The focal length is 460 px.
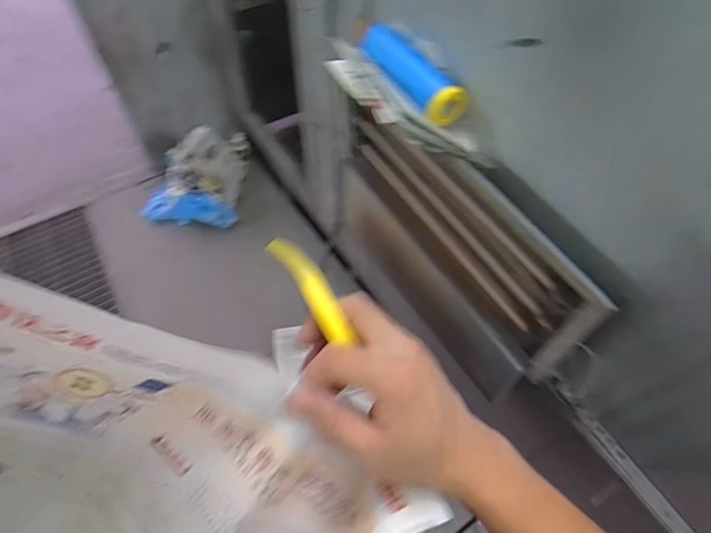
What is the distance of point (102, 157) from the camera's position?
2.272m

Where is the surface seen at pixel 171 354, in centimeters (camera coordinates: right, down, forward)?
(-10.2, 4.9, 25.6)

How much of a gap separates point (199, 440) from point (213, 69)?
1.833 meters

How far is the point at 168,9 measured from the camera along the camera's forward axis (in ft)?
5.449

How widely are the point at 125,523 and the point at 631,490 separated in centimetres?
83.6

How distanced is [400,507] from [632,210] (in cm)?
50.9

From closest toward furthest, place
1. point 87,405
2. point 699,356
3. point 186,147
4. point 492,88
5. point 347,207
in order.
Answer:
point 87,405 → point 699,356 → point 492,88 → point 347,207 → point 186,147

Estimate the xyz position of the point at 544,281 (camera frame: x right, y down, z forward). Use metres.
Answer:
(0.283, 0.023, 0.689)

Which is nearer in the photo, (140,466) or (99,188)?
(140,466)

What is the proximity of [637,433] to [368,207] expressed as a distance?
73.7 centimetres

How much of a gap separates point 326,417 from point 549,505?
6.32 inches

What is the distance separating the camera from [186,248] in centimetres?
203.7

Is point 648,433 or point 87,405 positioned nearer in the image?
point 87,405

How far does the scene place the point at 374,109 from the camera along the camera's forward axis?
68.9 centimetres

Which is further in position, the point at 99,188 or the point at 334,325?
the point at 99,188

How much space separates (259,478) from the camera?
0.956ft

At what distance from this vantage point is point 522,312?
0.789 m

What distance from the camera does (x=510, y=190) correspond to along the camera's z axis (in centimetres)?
73.4

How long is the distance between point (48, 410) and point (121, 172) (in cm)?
218.6

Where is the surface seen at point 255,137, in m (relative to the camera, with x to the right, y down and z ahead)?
(-0.448, -0.575, 2.052)

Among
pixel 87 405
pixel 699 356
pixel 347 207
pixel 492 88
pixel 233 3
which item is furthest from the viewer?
pixel 233 3

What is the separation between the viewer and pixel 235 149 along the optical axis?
2.156m

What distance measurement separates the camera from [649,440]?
0.758 m
